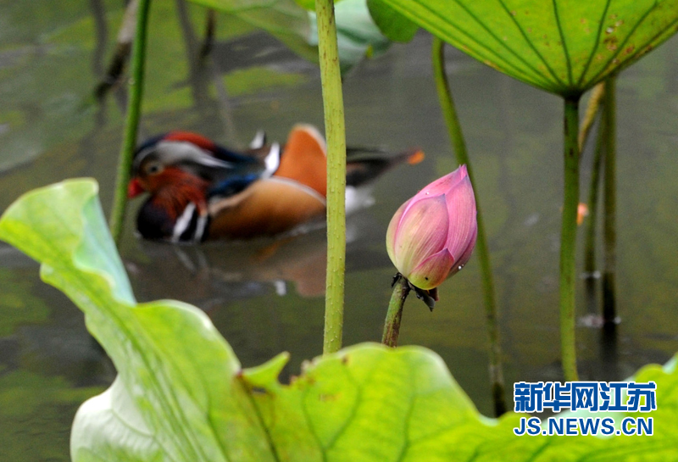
[request] Say the depth of the mandarin duck at pixel (x=242, y=186).
[reply] The depth of the mandarin duck at pixel (x=242, y=186) is 1.51 m.
[request] Say the depth of the tall green stalk at pixel (x=482, y=238).
[reply] The depth of the tall green stalk at pixel (x=482, y=238) is 1.00 m.
[request] Say the depth of pixel (x=294, y=216).
[reply] The depth of pixel (x=294, y=216) is 1.48 m.
